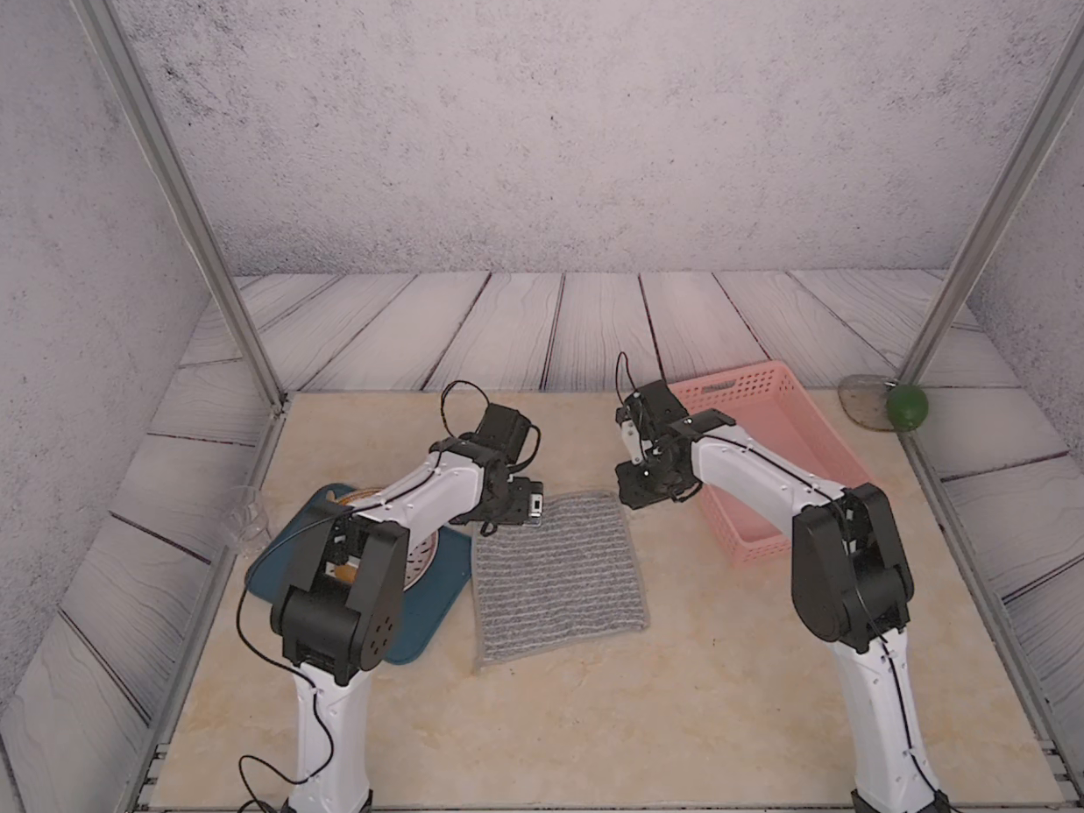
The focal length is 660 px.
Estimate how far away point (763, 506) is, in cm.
66.9
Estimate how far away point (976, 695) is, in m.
0.88
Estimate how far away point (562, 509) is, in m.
1.06
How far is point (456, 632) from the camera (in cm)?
94.0
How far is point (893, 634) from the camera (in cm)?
60.9
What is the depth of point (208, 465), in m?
1.05
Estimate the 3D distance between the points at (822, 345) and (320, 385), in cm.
93.8
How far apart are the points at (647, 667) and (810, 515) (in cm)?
41.2
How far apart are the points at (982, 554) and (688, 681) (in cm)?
55.1
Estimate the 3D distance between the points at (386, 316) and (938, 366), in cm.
97.7
